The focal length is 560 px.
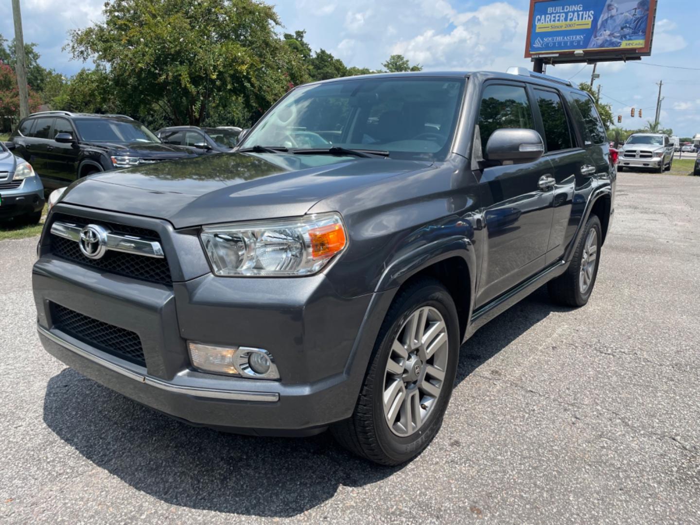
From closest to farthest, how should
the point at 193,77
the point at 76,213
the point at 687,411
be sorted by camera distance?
the point at 76,213 < the point at 687,411 < the point at 193,77

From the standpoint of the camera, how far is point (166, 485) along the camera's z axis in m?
2.45

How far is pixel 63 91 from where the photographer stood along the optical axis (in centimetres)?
2825

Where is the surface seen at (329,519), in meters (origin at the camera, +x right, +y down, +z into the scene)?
(-0.08, 1.03, 2.25)

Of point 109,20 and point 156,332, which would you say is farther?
point 109,20

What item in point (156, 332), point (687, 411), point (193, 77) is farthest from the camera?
point (193, 77)

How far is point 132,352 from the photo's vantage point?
2.30 metres

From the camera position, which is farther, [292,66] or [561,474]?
[292,66]

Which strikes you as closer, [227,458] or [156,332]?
[156,332]

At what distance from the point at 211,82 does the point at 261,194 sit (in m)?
15.4

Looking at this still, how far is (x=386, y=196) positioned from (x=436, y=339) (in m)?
0.76

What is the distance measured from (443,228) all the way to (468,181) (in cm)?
45

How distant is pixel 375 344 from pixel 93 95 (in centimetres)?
1847

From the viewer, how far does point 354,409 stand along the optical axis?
227 centimetres

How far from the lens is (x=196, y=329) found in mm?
2061

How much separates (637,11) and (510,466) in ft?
125

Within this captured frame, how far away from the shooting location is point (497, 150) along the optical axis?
2953 millimetres

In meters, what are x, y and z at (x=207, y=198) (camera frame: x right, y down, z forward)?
(-0.57, -0.25, 2.23)

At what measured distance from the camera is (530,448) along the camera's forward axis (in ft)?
9.08

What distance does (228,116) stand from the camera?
90.4ft

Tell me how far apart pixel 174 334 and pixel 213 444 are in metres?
0.94

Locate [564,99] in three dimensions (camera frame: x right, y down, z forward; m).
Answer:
(1.75, -1.32, 4.59)

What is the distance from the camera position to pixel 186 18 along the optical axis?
16.7 meters
